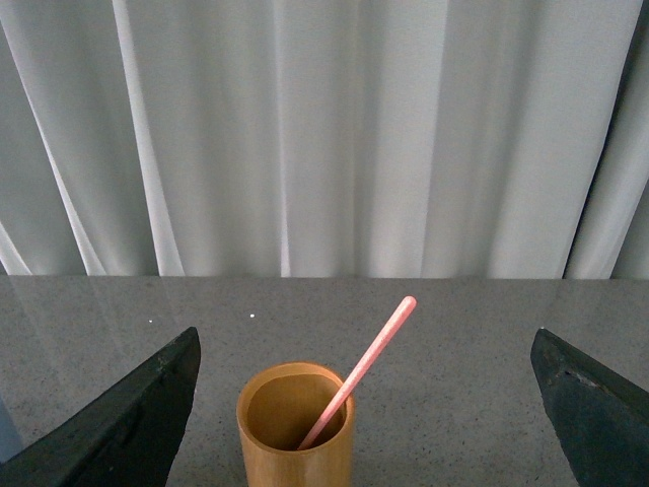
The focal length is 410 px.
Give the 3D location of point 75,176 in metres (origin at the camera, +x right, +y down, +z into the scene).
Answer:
(-0.354, -0.104, 0.569)

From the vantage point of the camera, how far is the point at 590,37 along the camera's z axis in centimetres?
47.7

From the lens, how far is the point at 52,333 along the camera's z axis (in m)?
0.558

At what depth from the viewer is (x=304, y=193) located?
1.923ft

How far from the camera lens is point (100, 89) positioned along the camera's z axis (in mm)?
538

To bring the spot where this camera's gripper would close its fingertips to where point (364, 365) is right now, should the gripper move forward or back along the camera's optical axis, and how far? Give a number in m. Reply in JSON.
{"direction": "forward", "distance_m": 0.178}

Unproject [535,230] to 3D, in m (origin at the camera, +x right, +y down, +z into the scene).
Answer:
(0.324, -0.028, 0.616)

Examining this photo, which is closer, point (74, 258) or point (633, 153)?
point (633, 153)

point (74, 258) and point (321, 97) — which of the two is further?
point (74, 258)

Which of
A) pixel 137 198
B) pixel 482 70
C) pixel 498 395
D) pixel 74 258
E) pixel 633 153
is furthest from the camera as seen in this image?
pixel 74 258

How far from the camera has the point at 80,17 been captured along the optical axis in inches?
19.11

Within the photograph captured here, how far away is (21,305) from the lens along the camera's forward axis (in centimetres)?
61.2

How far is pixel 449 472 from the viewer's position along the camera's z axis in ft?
1.234

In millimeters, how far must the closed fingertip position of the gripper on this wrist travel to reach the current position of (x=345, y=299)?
518

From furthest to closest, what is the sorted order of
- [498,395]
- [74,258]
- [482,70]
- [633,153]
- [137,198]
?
[74,258] → [137,198] → [633,153] → [482,70] → [498,395]

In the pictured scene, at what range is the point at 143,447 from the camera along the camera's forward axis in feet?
0.245

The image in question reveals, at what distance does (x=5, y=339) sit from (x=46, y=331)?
0.160 ft

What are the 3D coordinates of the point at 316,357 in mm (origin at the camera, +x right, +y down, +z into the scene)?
(-10, 137, 508)

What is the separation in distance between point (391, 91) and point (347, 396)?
388 millimetres

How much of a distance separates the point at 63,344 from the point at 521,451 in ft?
1.863

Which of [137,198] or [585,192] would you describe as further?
[137,198]

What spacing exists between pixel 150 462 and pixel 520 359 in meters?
0.516

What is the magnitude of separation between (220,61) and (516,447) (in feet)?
1.840

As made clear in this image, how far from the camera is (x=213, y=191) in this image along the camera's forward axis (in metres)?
0.607

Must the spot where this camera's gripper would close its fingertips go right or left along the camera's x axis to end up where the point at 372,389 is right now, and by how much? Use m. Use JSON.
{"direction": "right", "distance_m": 0.047}

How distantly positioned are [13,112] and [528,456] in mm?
758

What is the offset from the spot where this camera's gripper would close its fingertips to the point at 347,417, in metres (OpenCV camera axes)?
(0.008, 0.093, 0.175)
